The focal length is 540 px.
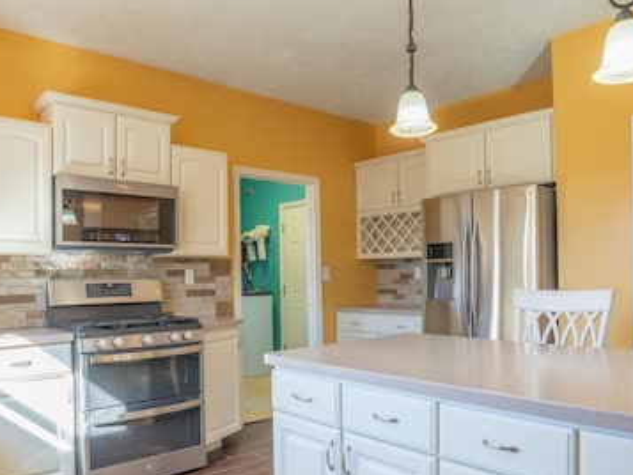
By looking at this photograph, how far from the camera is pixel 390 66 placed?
3977 millimetres

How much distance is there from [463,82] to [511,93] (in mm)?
430

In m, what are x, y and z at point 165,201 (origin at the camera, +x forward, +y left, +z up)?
(3.45, 0.95, 0.22)

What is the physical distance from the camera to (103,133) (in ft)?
10.7

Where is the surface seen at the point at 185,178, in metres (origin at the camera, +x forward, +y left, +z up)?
(3.70, 0.89, 0.39)

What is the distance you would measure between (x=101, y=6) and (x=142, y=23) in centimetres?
27

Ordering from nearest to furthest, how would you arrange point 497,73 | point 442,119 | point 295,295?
point 497,73 → point 442,119 → point 295,295

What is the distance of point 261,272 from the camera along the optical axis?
689 centimetres

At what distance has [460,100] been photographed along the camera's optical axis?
474 cm

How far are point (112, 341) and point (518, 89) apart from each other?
3522mm

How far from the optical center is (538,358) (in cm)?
180

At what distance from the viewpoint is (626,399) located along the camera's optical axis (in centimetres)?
122

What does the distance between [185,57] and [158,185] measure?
3.12ft

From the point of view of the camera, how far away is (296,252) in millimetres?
6464

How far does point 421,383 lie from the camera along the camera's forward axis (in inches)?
58.2

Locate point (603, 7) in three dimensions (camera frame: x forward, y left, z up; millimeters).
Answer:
(3128, -1588, 1259)

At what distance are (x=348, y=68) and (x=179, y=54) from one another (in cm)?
117

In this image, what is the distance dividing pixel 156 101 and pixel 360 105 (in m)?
1.80

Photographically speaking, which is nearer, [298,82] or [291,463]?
[291,463]

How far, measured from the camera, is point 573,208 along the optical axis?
3371 mm

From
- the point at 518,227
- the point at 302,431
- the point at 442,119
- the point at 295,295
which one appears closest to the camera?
the point at 302,431

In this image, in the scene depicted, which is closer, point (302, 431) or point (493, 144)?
point (302, 431)

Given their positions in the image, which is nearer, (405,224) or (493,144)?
(493,144)
